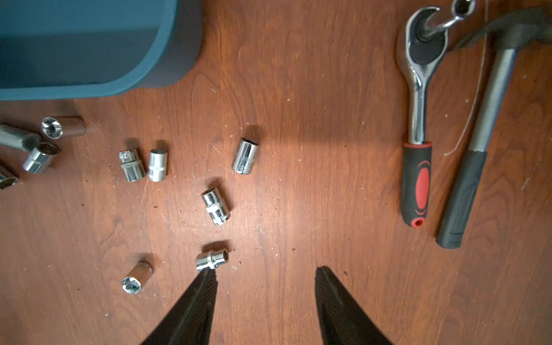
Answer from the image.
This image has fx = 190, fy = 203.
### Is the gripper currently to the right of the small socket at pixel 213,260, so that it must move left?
Yes.

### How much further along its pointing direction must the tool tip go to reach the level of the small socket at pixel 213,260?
Around 68 millimeters forward.

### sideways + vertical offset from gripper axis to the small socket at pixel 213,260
Move the gripper 55 millimeters left and 68 millimeters down.

